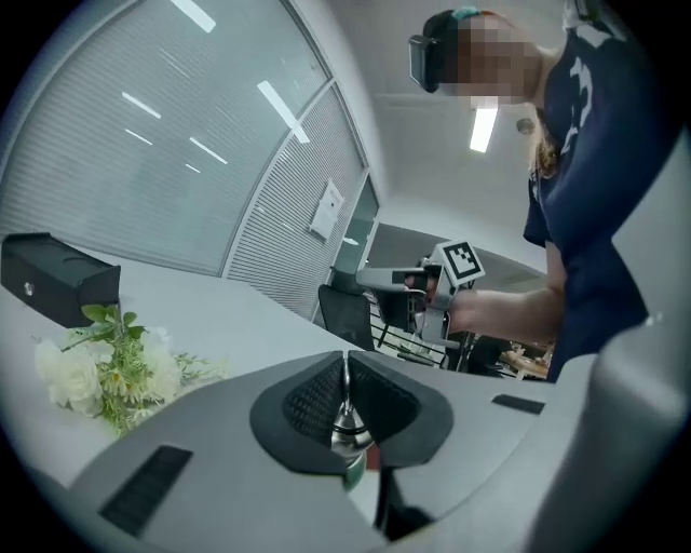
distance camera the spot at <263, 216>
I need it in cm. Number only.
88
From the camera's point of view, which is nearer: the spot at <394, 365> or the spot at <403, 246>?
spot at <394, 365>
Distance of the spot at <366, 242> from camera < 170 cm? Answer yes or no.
no
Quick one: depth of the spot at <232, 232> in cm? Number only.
74
